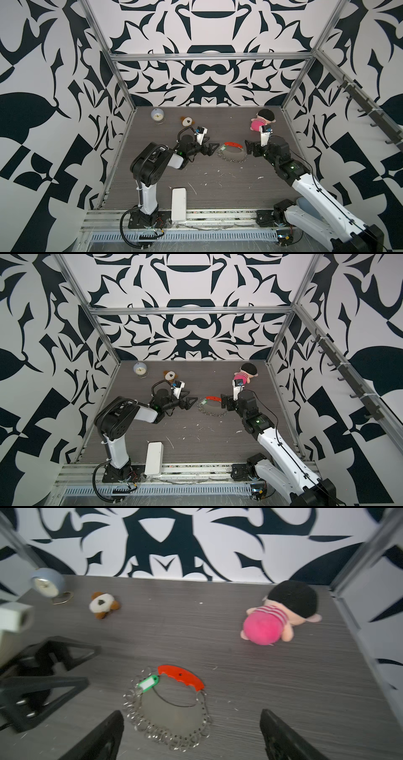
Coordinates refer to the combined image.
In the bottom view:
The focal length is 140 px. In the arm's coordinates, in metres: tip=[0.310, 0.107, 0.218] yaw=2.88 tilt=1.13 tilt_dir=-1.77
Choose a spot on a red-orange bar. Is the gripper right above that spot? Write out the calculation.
Red-orange bar: at (181, 677)
Spot straight below the gripper: (205, 738)
Gap right in the image ≈ -0.050 m
Gap up in the image ≈ 0.109 m
Image right, in the arm's axes = (cos(yaw), sin(yaw)) = (cos(2.88), sin(2.88)) = (-0.966, 0.259)
Image up, in the arm's axes = (-sin(yaw), cos(yaw)) = (-0.259, -0.966)
Move = gap right × image right + gap up × image up = -0.050 × (-0.966, 0.259) + 0.109 × (-0.259, -0.966) = (0.020, -0.118) m
Goal = tip + move = (0.310, 0.107) + (0.020, -0.118) = (0.330, -0.011) m
Length of the move = √(0.020² + (-0.118)²) = 0.120 m
Lined up (within 0.02 m)? 0.120 ≥ 0.02, so no
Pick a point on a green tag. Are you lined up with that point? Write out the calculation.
Green tag: at (148, 682)
Spot straight below the gripper: (205, 738)
Gap right in the image ≈ -0.124 m
Gap up in the image ≈ 0.100 m
Image right, in the arm's axes = (cos(yaw), sin(yaw)) = (cos(2.88), sin(2.88)) = (-0.966, 0.259)
Image up, in the arm's axes = (-sin(yaw), cos(yaw)) = (-0.259, -0.966)
Move = gap right × image right + gap up × image up = -0.124 × (-0.966, 0.259) + 0.100 × (-0.259, -0.966) = (0.094, -0.129) m
Goal = tip + move = (0.310, 0.107) + (0.094, -0.129) = (0.404, -0.022) m
Length of the move = √(0.094² + (-0.129)²) = 0.160 m
Lined up (within 0.02 m)? 0.160 ≥ 0.02, so no
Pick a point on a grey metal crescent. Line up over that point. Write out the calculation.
Grey metal crescent: at (174, 715)
Spot straight below the gripper: (205, 738)
Gap right in the image ≈ -0.061 m
Gap up in the image ≈ 0.038 m
Image right, in the arm's axes = (cos(yaw), sin(yaw)) = (cos(2.88), sin(2.88)) = (-0.966, 0.259)
Image up, in the arm's axes = (-sin(yaw), cos(yaw)) = (-0.259, -0.966)
Move = gap right × image right + gap up × image up = -0.061 × (-0.966, 0.259) + 0.038 × (-0.259, -0.966) = (0.049, -0.053) m
Goal = tip + move = (0.310, 0.107) + (0.049, -0.053) = (0.359, 0.054) m
Length of the move = √(0.049² + (-0.053)²) = 0.072 m
Lined up already (within 0.02 m)? 0.072 ≥ 0.02, so no
